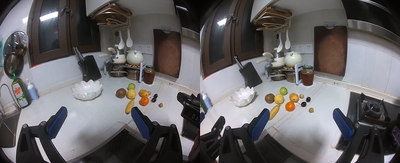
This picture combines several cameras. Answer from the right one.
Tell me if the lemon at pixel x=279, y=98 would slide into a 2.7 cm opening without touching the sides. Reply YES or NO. NO.
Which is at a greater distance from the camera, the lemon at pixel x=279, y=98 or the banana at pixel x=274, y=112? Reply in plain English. The lemon is further.
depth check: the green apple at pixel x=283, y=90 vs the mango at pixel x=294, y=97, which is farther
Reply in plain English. The green apple sits farther back.
